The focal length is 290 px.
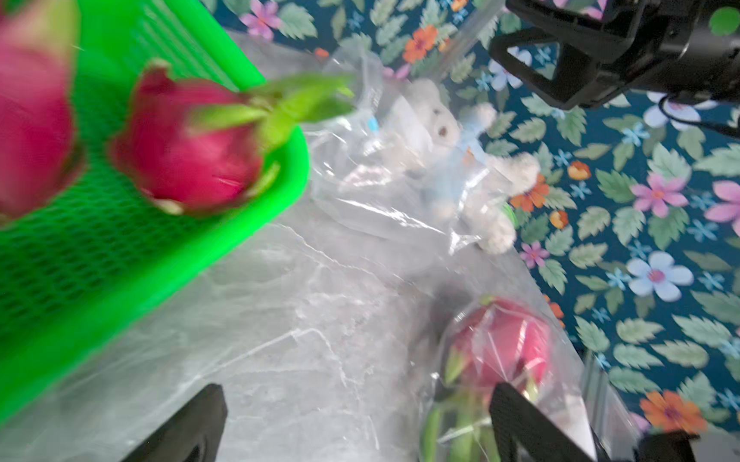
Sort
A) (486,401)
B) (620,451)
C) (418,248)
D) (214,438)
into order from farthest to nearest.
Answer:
(620,451) > (418,248) > (486,401) > (214,438)

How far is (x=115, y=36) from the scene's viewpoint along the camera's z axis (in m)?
0.246

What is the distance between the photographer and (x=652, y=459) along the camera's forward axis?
35.5 centimetres

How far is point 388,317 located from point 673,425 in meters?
0.709

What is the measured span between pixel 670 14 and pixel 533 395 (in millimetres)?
271

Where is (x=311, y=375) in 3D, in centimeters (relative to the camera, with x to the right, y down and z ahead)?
(-5.3, 12.3, 25.9)

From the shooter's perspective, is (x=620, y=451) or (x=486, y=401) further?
(x=620, y=451)

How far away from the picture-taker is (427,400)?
310 mm

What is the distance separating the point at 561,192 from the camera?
0.656 m

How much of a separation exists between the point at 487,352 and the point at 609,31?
0.811ft

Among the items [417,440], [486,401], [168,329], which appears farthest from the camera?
[417,440]

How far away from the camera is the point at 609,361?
0.654 meters

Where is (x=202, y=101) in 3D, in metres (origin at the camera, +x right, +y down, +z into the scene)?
(-0.101, -0.073, 0.173)

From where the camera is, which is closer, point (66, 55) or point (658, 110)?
point (66, 55)

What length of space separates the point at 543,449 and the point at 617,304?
0.746 metres

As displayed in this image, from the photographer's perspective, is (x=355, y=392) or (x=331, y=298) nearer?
(x=355, y=392)

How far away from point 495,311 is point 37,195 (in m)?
0.359

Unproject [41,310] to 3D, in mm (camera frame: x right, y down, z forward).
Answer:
(-200, 46, 170)

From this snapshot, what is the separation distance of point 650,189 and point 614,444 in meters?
0.449

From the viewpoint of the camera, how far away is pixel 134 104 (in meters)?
0.181

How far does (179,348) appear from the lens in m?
0.209

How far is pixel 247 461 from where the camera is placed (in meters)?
0.204

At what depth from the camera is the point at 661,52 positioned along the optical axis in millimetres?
182
